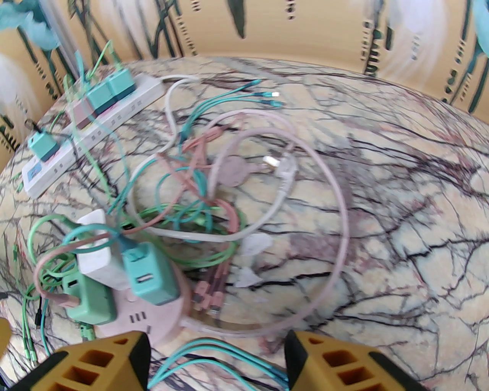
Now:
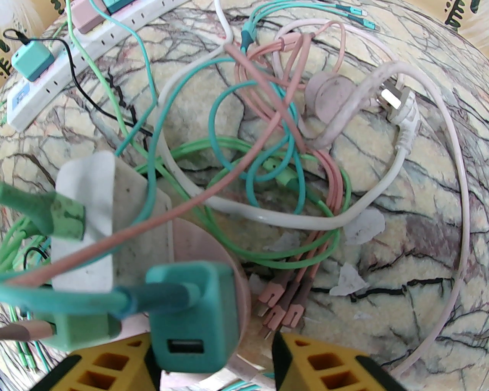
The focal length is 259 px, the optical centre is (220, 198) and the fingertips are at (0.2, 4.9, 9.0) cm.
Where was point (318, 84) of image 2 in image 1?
[218, 163]
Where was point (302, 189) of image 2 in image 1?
[209, 224]
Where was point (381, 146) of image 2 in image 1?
[269, 193]
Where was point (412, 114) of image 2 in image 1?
[288, 167]
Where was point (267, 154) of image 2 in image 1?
[189, 208]
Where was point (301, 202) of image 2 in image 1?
[208, 231]
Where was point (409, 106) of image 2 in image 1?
[285, 163]
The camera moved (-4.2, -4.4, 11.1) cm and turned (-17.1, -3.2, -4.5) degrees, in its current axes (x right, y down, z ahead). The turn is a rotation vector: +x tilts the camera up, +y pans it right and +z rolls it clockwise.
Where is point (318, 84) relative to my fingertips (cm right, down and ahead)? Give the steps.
In image 1: (218, 163)
Lens distortion: too large to triangulate
Depth ≈ 13.8 cm
Right of the camera ≈ 6.0 cm
Down from the camera ≈ -7.0 cm
From the fingertips = (right, down, depth) − fingertips = (6.0, -7.0, 13.8) − (0.2, 4.9, 9.0) = (5.8, -11.9, 4.8) cm
Would closing now pinch that exact spot? no
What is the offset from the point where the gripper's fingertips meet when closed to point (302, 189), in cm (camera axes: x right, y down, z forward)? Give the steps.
In image 1: (209, 224)
Lens distortion: small
With the camera's turn undone = (209, 224) rotated by (17.1, 3.2, 4.5) degrees = (225, 146)
Shift in x = 225 − 302 = -77 px
Pixels from centre = 225 − 220 = 5 px
Depth = (focal length × move right − pixels from centre × move ahead) / shift = (259 × (-4.2) − 5 × 11.1) / (-77) = (-1087.8 − 55.5) / (-77) = -1143.3 / (-77) = 14.8 cm
Right of the camera ≈ 5.0 cm
Down from the camera ≈ -0.5 cm
From the fingertips = (right, down, depth) − fingertips = (5.0, -0.5, 14.8) − (0.2, 4.9, 9.0) = (4.8, -5.4, 5.8) cm
Would closing now pinch that exact spot? no
